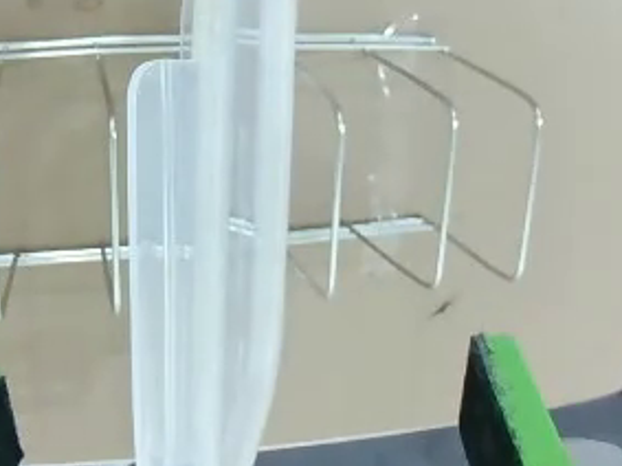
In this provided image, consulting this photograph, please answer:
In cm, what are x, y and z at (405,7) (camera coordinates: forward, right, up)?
(34.3, 4.3, 9.9)

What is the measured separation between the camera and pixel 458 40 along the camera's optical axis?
356mm

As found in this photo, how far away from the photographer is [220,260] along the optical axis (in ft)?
0.602

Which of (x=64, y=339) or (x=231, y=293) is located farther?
(x=64, y=339)

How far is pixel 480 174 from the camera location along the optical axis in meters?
0.384

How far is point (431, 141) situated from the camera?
0.370 meters

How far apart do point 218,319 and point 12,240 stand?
0.586 feet

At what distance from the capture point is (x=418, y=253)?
1.279ft

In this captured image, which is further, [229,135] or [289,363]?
[289,363]

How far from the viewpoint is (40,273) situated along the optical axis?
0.339 m

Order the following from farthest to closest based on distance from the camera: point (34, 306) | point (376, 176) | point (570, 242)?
point (570, 242), point (376, 176), point (34, 306)

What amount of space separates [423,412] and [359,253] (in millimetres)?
107

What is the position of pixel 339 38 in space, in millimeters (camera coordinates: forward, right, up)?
(338, 13, 83)

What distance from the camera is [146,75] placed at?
0.531 ft

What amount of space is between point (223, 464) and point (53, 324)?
17.1cm

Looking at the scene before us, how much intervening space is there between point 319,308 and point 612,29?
7.97 inches

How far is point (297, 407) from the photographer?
40.2cm

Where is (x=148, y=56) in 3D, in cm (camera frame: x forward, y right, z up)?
(32.0, -6.7, 7.3)

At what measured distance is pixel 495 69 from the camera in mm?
367

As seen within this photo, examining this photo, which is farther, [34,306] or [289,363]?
[289,363]

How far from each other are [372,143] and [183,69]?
8.05 inches

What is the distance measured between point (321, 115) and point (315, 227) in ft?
0.171

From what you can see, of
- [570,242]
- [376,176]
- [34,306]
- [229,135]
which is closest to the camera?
[229,135]
